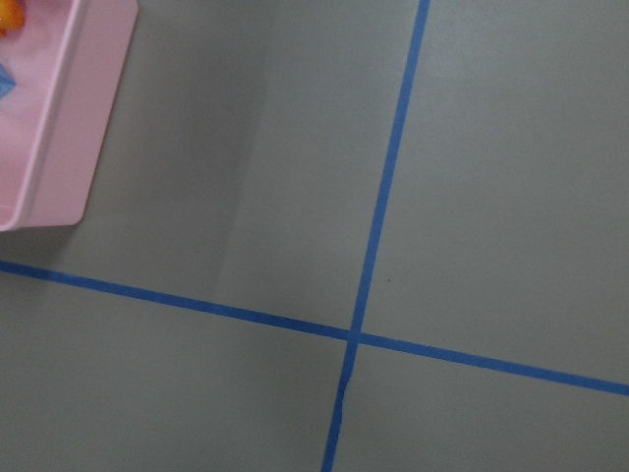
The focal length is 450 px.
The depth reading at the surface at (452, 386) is 16.3 inches.
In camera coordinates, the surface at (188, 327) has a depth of 16.5 inches.
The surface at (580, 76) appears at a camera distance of 16.6 inches.
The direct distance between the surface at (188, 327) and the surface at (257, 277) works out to 3.1 inches.
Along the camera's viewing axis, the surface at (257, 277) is 16.5 inches out.
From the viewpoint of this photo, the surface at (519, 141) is 16.6 inches away.
